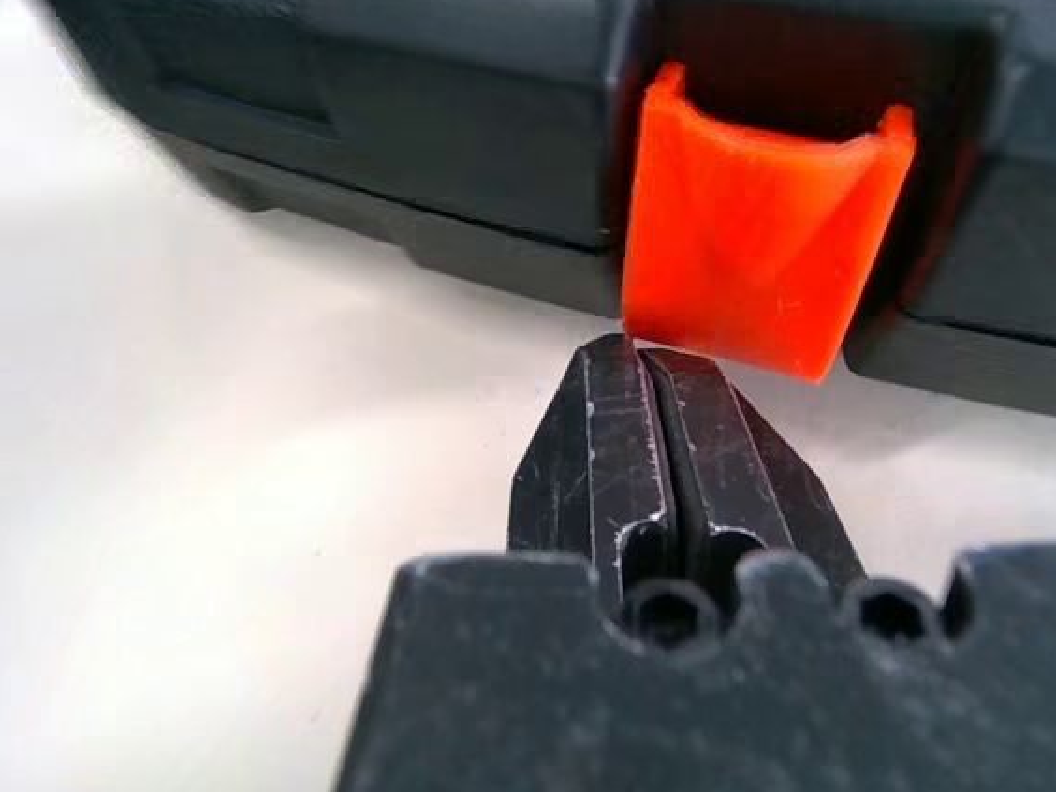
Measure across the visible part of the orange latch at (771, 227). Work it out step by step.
Physical size ≈ 2.8 cm
Opposite edges: (630, 200), (880, 248)
Size in pixels = √((880 - 630)² + (248 - 200)²) = 255 px
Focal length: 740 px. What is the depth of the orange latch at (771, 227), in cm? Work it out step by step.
Distance = focal length · physical size / size in pixels = 740 · 2.8 / 255 = 8.1 cm
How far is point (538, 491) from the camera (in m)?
0.066
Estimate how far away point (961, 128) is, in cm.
6.9
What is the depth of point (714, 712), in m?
0.041
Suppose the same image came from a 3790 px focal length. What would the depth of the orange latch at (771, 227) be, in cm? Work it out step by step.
Distance = focal length · physical size / size in pixels = 3790 · 2.8 / 255 = 41.6 cm
